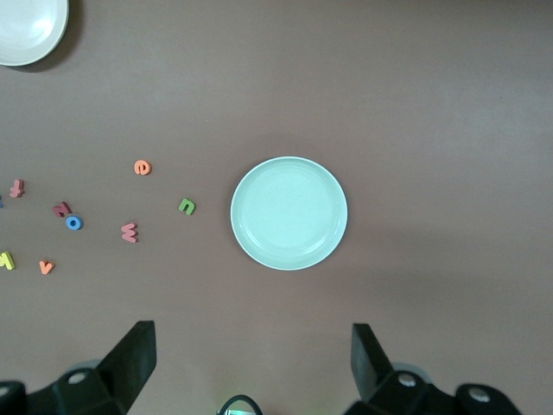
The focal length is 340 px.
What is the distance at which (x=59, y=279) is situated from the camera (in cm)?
62.8

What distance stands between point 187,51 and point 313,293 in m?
0.470

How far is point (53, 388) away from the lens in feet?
0.338

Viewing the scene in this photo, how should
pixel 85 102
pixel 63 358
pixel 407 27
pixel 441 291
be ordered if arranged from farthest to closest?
pixel 63 358
pixel 441 291
pixel 85 102
pixel 407 27

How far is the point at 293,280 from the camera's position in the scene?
61.7 centimetres

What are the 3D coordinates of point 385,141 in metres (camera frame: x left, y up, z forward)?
(-0.180, 0.114, 0.561)

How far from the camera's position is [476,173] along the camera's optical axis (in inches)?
22.39

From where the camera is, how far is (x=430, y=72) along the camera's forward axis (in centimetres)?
53.7

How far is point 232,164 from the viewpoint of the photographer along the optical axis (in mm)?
575

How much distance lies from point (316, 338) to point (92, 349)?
44.5 cm

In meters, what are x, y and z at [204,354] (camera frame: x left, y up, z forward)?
(0.146, -0.285, 0.654)

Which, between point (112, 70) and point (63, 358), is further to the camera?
point (63, 358)

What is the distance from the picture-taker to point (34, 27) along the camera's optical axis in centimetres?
53.0

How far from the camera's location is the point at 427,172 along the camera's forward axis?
570 mm

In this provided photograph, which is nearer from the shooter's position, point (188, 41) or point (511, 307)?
point (188, 41)

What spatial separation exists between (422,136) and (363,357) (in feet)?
1.676

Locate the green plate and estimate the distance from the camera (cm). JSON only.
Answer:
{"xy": [289, 213], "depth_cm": 58.6}

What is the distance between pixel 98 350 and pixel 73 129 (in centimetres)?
42.7
